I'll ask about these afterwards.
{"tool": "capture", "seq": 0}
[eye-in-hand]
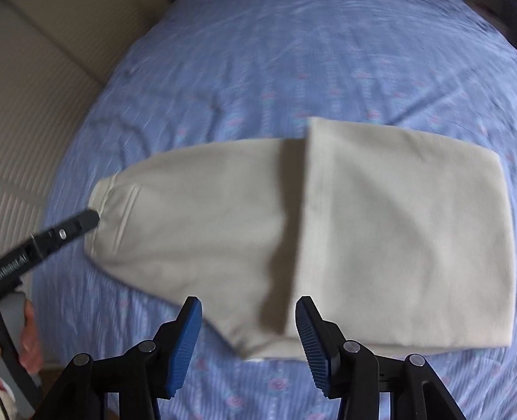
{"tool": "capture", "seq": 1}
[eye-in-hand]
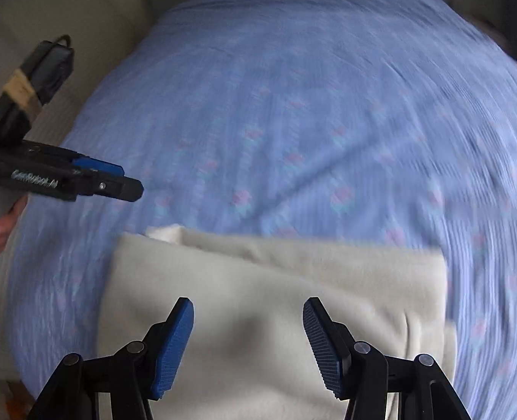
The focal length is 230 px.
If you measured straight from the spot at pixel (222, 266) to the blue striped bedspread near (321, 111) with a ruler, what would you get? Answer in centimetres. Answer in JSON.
{"result_cm": 22.5}

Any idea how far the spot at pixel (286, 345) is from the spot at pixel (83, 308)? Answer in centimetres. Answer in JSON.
{"result_cm": 31.2}

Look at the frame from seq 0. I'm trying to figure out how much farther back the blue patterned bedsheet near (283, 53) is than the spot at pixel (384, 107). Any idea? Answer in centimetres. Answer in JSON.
{"result_cm": 10.2}

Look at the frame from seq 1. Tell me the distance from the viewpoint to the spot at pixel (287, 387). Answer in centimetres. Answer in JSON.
{"result_cm": 12.7}

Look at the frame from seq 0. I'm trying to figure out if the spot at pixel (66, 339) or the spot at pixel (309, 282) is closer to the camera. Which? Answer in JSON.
{"result": "spot at pixel (309, 282)"}

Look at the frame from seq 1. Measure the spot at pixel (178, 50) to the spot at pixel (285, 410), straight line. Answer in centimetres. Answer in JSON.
{"result_cm": 81.2}

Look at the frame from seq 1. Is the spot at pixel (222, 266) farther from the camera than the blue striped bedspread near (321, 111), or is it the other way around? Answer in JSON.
{"result": "blue striped bedspread near (321, 111)"}

